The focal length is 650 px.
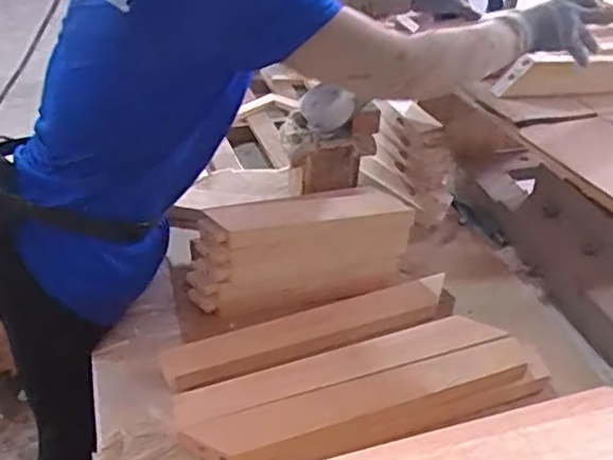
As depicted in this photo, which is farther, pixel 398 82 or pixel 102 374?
pixel 102 374

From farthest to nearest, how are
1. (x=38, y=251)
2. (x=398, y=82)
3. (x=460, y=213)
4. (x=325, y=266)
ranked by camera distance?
1. (x=460, y=213)
2. (x=325, y=266)
3. (x=38, y=251)
4. (x=398, y=82)

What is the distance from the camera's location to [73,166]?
2.692ft

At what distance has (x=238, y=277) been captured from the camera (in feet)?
2.981

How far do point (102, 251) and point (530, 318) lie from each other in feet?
2.058

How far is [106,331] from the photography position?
923 millimetres

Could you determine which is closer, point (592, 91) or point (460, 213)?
point (592, 91)

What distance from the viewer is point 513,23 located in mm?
858

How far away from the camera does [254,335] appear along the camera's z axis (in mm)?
866

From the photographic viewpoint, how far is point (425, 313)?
0.943 m

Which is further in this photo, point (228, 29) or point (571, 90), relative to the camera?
point (571, 90)

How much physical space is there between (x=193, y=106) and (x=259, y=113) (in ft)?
6.078

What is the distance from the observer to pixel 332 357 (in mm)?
815

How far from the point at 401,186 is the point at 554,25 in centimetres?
39.8

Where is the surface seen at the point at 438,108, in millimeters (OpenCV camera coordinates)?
(246, -226, 1212)

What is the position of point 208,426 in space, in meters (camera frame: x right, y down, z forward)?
(-0.110, 0.221, 0.731)

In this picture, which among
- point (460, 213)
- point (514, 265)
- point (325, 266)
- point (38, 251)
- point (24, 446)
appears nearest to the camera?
point (38, 251)

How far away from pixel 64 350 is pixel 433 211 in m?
0.642

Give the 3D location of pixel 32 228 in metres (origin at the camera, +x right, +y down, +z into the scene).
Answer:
(-0.348, -0.002, 0.825)

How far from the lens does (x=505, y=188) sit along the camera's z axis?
119.9 cm

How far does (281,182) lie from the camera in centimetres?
122.9

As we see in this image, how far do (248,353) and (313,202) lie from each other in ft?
0.769

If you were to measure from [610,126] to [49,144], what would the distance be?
2.529ft
